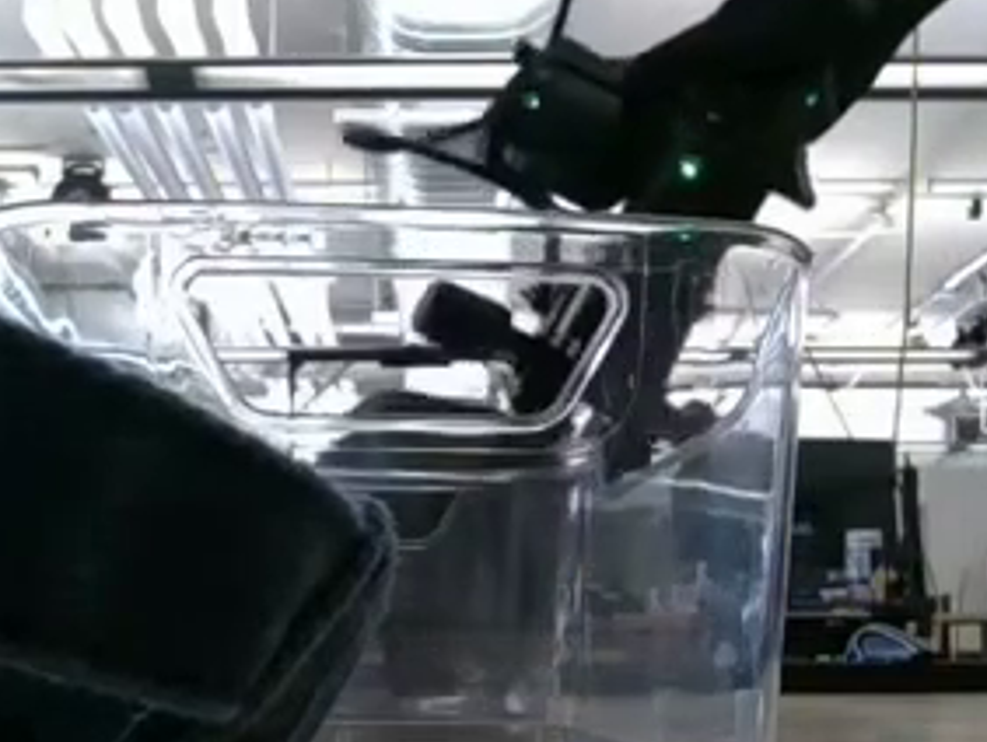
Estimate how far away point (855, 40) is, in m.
0.487
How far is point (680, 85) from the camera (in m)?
0.507
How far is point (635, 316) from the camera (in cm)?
52.6
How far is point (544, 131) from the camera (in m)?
0.541
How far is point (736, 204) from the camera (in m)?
0.512
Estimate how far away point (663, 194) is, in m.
0.516
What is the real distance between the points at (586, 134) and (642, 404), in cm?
13.1
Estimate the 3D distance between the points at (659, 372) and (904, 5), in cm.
18.8
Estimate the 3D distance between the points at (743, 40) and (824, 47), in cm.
3.4
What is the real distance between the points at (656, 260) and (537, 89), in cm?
10.5
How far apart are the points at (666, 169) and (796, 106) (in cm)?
6.1
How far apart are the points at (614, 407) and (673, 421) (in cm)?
3.0
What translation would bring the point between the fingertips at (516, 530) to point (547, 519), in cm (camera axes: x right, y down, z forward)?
1.5, -0.5, -1.3
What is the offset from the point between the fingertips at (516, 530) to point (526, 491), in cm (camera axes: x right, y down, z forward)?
0.3, -1.9, -2.3
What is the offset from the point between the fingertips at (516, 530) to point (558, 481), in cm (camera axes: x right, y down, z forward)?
2.1, -2.5, -0.9
